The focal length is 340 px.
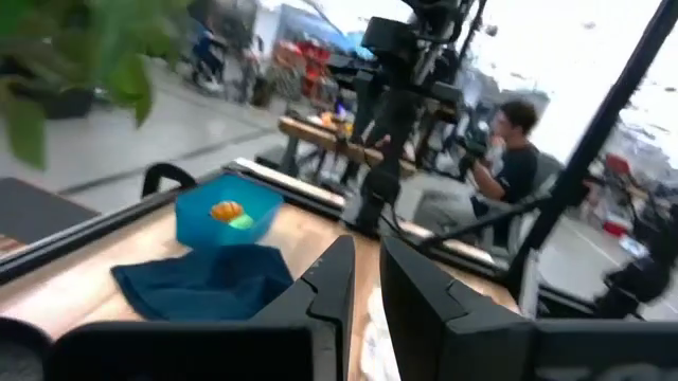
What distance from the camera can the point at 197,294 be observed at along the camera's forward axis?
432 millimetres

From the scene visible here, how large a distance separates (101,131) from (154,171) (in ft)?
8.74

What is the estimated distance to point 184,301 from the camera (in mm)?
418

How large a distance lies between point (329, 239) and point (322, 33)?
3.88 meters

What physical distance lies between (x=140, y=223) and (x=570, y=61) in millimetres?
4287

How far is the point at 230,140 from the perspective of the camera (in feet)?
11.82

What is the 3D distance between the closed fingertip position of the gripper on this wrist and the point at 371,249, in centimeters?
65.4

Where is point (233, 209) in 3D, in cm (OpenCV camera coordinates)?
(-18.5, 2.6, 59.1)

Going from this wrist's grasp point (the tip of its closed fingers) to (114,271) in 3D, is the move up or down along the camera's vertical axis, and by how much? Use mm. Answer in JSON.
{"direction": "down", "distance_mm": 80}

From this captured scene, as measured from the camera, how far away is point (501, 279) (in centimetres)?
80.3

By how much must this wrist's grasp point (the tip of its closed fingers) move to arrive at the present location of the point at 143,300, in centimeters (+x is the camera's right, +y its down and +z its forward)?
(-24.6, 10.8, 29.8)

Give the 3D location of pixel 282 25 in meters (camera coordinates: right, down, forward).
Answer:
(-0.702, -2.008, 4.087)

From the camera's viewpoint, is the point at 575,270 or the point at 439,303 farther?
the point at 575,270

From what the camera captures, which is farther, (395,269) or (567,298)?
(567,298)

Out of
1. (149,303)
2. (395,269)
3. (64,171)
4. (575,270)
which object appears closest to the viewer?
(395,269)

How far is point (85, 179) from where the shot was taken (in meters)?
2.05

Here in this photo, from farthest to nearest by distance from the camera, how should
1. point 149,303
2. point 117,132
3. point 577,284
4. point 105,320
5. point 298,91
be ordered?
1. point 298,91
2. point 577,284
3. point 117,132
4. point 149,303
5. point 105,320

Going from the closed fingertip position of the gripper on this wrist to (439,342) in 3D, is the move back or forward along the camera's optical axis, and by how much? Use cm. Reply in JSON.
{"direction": "back", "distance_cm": 4.7}

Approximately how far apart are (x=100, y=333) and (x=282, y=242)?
2.073 feet

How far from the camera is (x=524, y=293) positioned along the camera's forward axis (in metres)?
0.74

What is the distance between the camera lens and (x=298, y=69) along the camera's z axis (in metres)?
4.23

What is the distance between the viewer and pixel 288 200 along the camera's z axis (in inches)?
32.88

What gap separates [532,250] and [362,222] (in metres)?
0.38

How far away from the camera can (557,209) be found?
71.6cm

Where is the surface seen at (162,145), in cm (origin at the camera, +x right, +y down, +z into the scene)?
(-151.6, -40.9, 290.2)

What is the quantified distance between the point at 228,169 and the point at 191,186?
189mm

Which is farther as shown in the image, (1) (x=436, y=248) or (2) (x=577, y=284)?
(2) (x=577, y=284)
